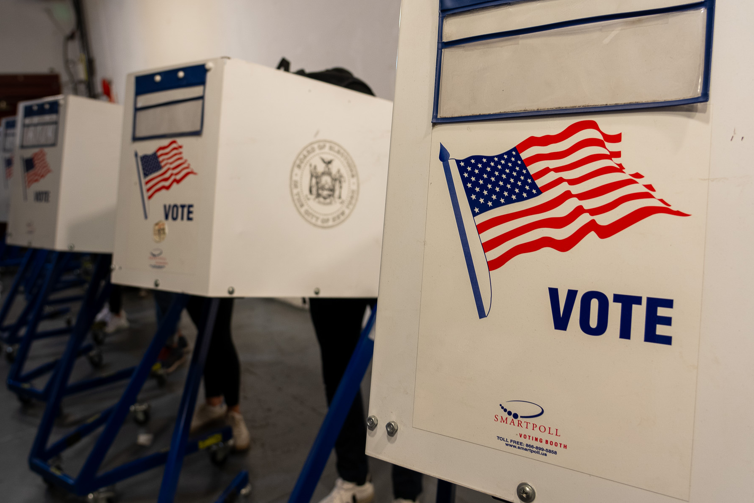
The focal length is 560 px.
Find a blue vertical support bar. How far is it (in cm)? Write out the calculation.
Position in the image: (69, 358)
Endpoints: (33, 456), (105, 256)
Apparent size = √((105 - 33)² + (456 - 256)²) = 213 px
Physical size ≈ 66.1 cm
Distance = focal length × physical size / apparent size = 560 × 66.1 / 213 = 173.8 cm
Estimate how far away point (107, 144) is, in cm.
190.7
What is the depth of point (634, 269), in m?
0.612
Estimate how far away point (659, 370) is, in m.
0.597
